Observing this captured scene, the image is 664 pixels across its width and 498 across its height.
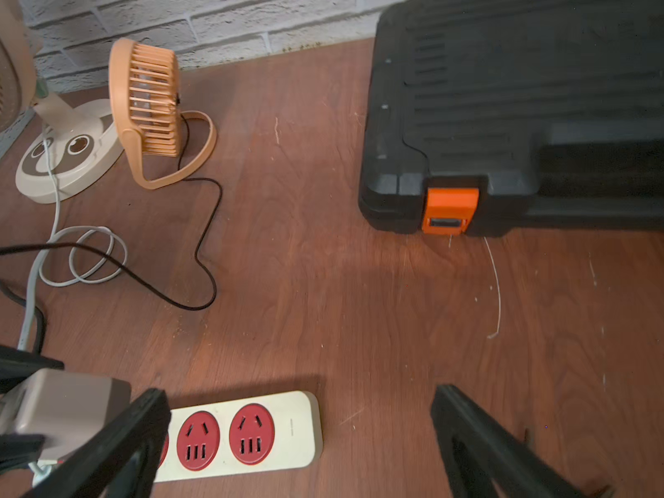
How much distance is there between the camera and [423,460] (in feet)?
0.723

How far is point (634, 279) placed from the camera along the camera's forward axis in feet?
0.866

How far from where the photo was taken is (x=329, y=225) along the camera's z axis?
1.013 ft

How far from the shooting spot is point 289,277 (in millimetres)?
288

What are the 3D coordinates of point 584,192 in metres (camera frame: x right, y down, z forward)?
(0.205, -0.043, 0.252)

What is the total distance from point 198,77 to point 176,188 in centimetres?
25.4

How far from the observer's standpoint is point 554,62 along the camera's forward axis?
26.4 centimetres

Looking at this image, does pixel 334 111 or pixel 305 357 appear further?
pixel 334 111

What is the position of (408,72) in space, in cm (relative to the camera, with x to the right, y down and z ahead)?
(7.7, -17.2, 30.0)

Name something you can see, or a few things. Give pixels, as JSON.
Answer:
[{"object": "white cable", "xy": [56, 215]}]

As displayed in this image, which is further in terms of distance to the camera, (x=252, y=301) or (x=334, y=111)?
(x=334, y=111)

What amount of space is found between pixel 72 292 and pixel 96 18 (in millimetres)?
461

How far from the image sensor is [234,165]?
1.221 ft

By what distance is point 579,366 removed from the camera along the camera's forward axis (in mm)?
245

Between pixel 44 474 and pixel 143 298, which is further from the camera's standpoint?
pixel 143 298

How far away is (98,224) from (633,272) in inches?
23.32

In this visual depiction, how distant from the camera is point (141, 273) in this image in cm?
31.4

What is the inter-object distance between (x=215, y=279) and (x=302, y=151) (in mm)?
188
